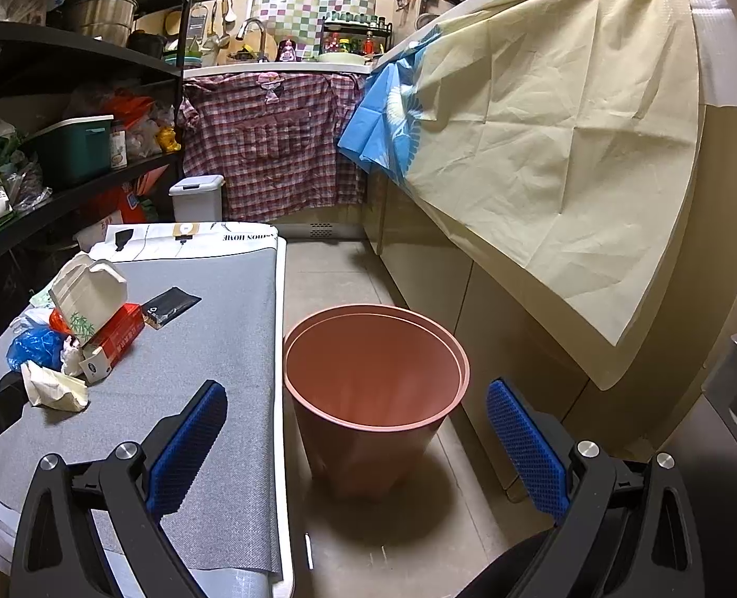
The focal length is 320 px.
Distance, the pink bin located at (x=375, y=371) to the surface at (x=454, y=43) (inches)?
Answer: ~23.4 inches
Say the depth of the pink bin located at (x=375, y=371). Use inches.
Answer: ~22.0 inches
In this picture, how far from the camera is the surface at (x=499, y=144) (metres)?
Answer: ~0.362 metres
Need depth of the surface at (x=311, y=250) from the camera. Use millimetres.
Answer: ~1406 millimetres
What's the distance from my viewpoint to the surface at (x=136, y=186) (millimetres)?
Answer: ~858 millimetres
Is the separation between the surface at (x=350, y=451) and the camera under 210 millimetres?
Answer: no
